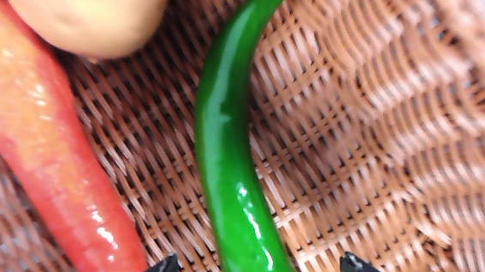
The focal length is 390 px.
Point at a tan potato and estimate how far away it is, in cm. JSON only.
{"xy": [88, 12], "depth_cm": 12.2}
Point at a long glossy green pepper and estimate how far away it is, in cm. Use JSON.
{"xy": [241, 212], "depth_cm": 14.7}
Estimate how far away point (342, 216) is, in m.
0.18
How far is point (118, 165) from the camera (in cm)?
17.1
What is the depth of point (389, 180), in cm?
17.8
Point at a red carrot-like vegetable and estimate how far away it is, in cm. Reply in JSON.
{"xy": [53, 162], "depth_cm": 14.1}
